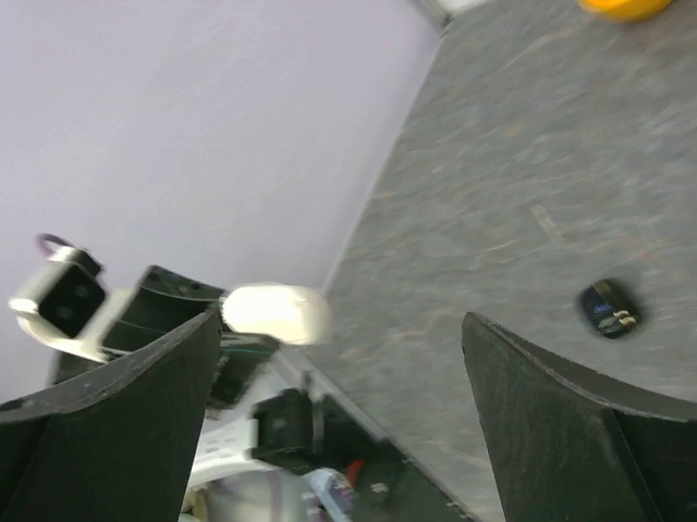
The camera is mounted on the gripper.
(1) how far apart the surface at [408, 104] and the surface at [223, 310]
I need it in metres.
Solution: 0.671 m
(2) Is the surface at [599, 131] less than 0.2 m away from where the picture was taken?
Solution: No
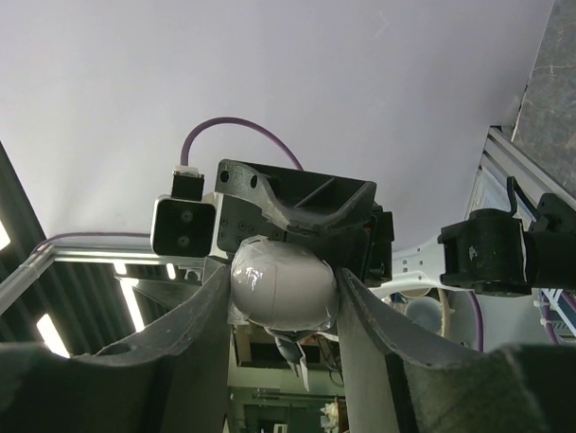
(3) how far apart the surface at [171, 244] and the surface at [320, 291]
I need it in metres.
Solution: 0.166 m
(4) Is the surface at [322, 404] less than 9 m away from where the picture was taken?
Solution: Yes
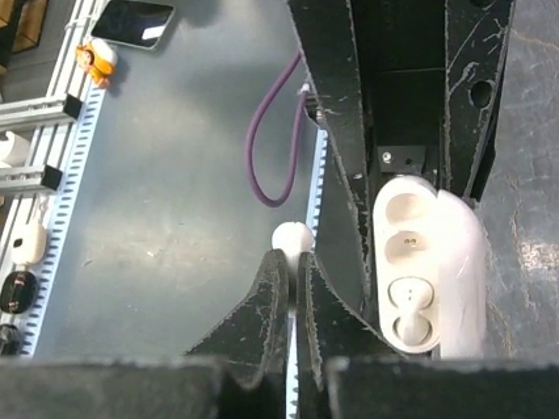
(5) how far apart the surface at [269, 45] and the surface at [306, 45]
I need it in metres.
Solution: 0.467 m
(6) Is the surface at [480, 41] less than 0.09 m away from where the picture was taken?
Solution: No
